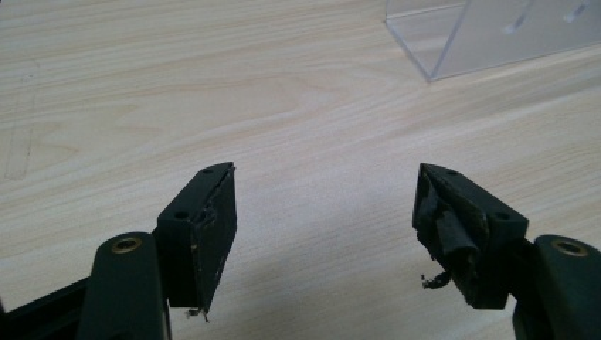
Depth to the spot at x=14, y=214, please. Give it in millimeters. A rough figure will do. Use a full sentence. -> The spot at x=14, y=214 is at a depth of 137 millimetres.
What depth would a depth sensor at the camera report for the spot at x=97, y=112? Give it in millimeters. A rough figure will do. Use a full sentence. -> The spot at x=97, y=112 lies at roughly 169 millimetres from the camera.
How far is the spot at x=567, y=126 from me, looking through this camera? Give it in millimeters. A rough figure will do. Use a full sentence. -> Looking through the camera, the spot at x=567, y=126 is about 166 millimetres away.
How much distance lies between the spot at x=14, y=214 and the spot at x=97, y=112, point to point? Give it in millimeters. A rough figure will do. Use a full sentence. -> The 3D distance between the spot at x=14, y=214 and the spot at x=97, y=112 comes to 63 millimetres.
What's the depth of the spot at x=121, y=21 in this frame? Give it in millimeters. A rough figure will do. Use a full sentence. -> From where the picture was taken, the spot at x=121, y=21 is about 214 millimetres away.
Estimate the distance from the camera to the spot at x=206, y=121. Give it in millimeters. A rough figure will do. Use a full sentence. -> The distance from the camera to the spot at x=206, y=121 is 167 millimetres.
How far back from the lens is the spot at x=261, y=262? Give it in millimeters. A rough figure will do. Use a full sentence. -> Relative to the camera, the spot at x=261, y=262 sits at a depth of 127 millimetres.
Find the depth of the spot at x=302, y=293. Give it in millimeters. A rough figure will do. Use a full sentence. -> From where the picture was taken, the spot at x=302, y=293 is about 121 millimetres away.
